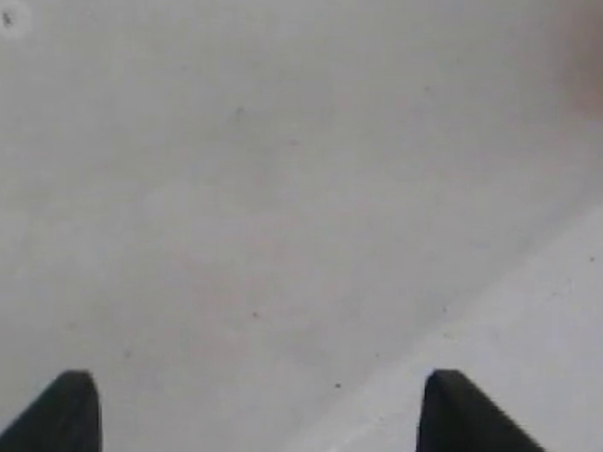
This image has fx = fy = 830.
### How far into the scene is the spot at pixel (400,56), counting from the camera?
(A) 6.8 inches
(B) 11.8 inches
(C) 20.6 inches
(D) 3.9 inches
(A)

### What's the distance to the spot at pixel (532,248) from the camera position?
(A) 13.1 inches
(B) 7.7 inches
(B)

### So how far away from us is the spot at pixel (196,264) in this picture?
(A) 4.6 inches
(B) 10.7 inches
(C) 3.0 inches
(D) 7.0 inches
(D)

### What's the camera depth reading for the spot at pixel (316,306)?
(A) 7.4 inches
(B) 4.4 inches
(A)

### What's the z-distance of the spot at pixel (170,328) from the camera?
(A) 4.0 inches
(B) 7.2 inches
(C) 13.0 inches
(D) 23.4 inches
(B)

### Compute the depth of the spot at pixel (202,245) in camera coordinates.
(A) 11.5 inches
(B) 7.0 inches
(B)

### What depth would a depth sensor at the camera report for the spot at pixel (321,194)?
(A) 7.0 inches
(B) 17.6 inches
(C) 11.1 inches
(A)

